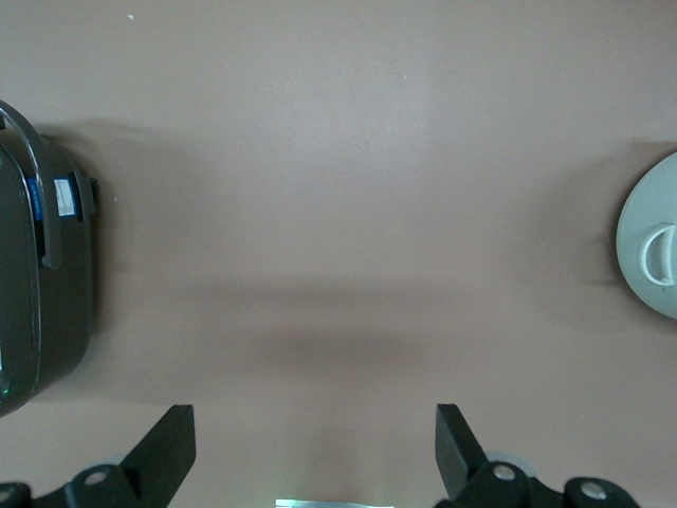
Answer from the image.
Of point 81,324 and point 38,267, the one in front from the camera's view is point 38,267.
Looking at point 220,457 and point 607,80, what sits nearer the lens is point 607,80.
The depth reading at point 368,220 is 58 centimetres.
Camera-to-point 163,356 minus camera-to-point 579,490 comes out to 51 centimetres.
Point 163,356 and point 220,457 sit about 18 centimetres from each other.
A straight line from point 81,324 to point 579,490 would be 59 centimetres long.
